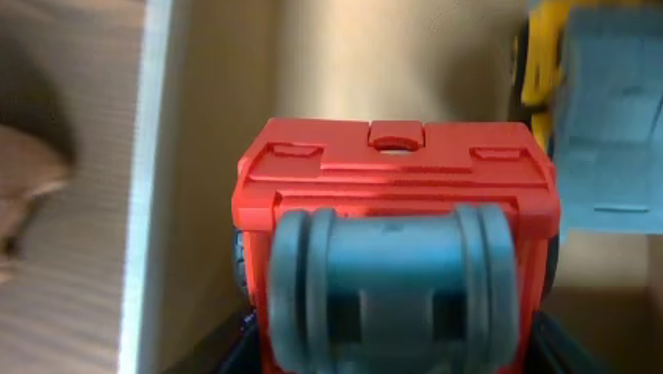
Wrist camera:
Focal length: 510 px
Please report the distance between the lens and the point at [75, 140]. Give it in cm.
Looks like 28.3 centimetres.
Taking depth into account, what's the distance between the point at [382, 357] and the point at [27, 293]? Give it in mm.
My estimate is 271 millimetres.
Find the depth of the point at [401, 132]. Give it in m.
That's 0.096 metres.
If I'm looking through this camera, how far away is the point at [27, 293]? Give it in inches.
Its depth is about 11.3 inches.
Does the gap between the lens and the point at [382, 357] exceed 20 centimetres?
No.
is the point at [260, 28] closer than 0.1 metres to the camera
No.
